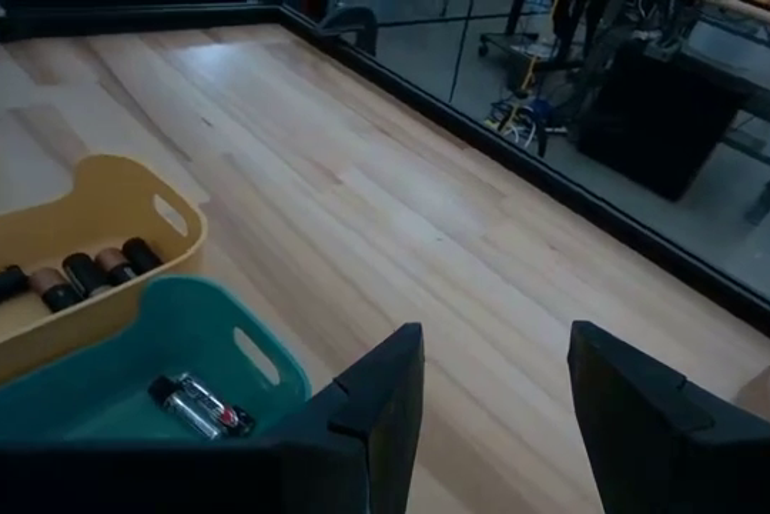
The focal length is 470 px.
Question: Is the teal tray near x=80, y=399 or the small battery near x=230, y=414 located closer to the gripper's fingertips?
Answer: The small battery.

Question: If the gripper moves 40 cm forward, will its fingertips overshoot the yellow tray near x=121, y=204? Write 1 for yes and 0 for no.
Answer: 1

Question: Which way — left or right — should the gripper slide to line up with the yellow tray near x=121, y=204?
Answer: Left.

Question: To get the teal tray near x=80, y=399 onto the yellow tray near x=121, y=204, is the required image direction down or up?
Answer: Up.

